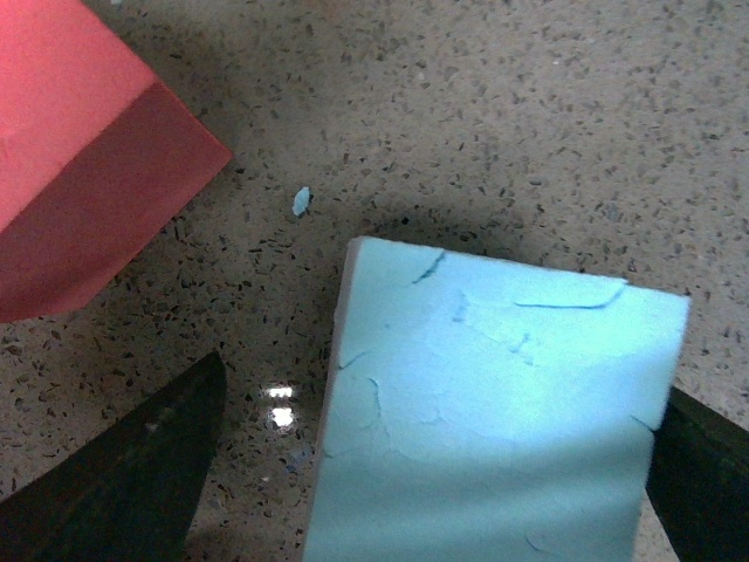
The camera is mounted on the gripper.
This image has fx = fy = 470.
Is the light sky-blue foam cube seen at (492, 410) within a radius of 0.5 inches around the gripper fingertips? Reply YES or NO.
NO
